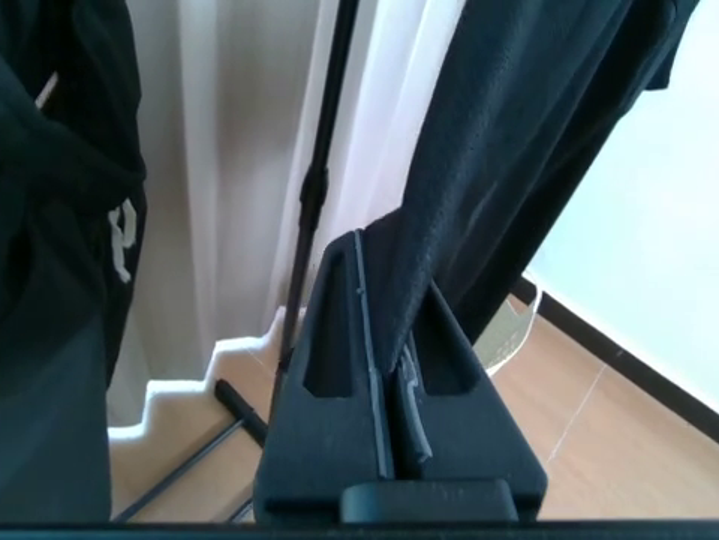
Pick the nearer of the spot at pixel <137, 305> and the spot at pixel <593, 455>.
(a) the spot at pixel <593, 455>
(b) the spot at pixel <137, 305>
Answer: (b) the spot at pixel <137, 305>
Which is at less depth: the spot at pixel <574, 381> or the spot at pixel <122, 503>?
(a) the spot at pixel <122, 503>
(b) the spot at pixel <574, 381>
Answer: (a) the spot at pixel <122, 503>
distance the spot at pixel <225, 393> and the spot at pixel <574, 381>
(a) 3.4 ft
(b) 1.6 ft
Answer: (a) 3.4 ft
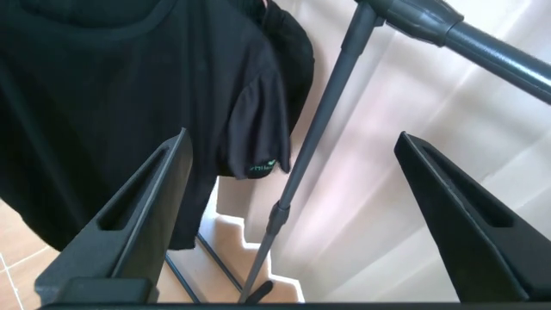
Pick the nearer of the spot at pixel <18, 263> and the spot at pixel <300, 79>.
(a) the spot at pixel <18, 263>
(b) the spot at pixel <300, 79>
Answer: (b) the spot at pixel <300, 79>
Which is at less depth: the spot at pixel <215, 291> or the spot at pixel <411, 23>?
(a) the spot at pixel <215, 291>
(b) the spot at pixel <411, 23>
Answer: (b) the spot at pixel <411, 23>
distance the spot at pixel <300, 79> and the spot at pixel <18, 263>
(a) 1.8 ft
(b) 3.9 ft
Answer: (b) 3.9 ft
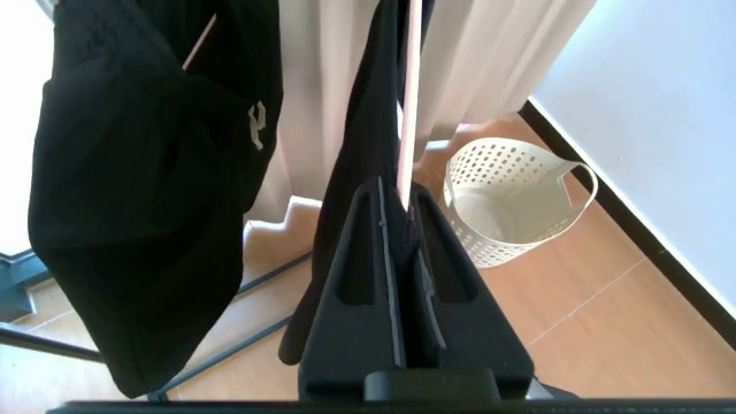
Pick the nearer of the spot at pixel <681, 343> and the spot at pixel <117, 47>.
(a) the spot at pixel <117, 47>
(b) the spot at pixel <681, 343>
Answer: (a) the spot at pixel <117, 47>
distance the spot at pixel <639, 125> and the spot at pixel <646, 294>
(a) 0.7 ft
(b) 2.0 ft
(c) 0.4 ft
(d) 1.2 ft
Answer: (b) 2.0 ft
